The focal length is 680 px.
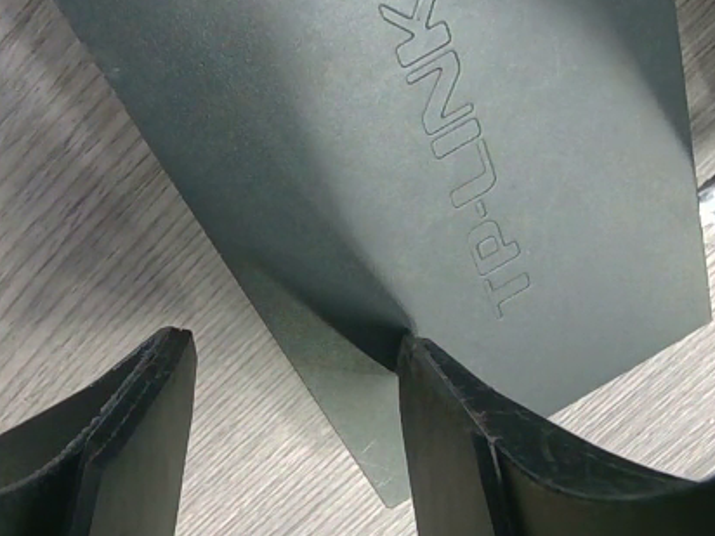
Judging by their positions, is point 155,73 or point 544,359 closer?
point 155,73

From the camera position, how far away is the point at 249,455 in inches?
7.40

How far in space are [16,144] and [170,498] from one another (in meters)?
0.073

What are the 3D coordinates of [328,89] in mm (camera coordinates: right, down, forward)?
(-5, -31, 117)

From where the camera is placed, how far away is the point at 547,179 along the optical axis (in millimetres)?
143

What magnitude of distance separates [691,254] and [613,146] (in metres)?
0.042

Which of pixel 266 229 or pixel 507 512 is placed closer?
pixel 507 512

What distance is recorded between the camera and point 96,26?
0.101m

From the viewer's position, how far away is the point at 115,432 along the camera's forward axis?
0.286ft

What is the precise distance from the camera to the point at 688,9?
16.5cm

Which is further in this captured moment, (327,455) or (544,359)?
(327,455)

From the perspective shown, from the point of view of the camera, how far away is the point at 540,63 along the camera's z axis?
5.06 inches

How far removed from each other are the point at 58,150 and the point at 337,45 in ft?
0.195

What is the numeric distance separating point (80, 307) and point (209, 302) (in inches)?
1.14

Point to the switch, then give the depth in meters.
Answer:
[412, 103], 0.124 meters

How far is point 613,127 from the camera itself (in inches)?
5.59

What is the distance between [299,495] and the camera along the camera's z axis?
0.666 feet

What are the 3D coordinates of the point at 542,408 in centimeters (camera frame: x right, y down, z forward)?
(4.7, 3.6, 17.7)
